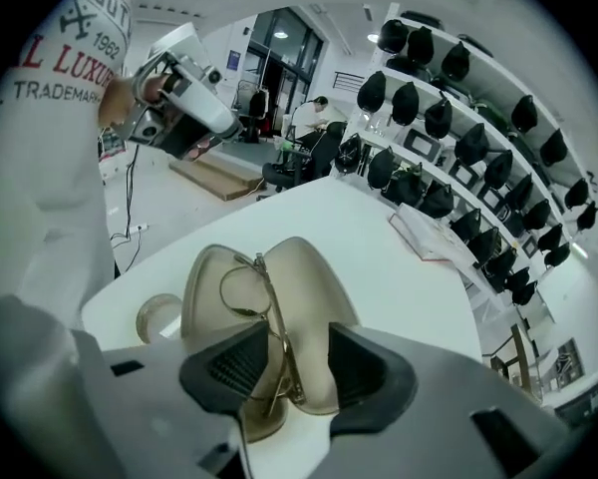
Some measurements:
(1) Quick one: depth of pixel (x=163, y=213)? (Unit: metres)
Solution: About 1.227 metres from the camera.
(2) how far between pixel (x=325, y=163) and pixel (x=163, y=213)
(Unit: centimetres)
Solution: approx 168.1 centimetres
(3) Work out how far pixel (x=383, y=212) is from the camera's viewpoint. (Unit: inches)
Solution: 19.6 inches.
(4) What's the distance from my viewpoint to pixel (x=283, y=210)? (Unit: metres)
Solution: Close to 0.320 metres.
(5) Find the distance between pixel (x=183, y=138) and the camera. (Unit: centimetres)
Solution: It's roughly 13.1 centimetres from the lens.
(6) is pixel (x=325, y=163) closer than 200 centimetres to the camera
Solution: yes
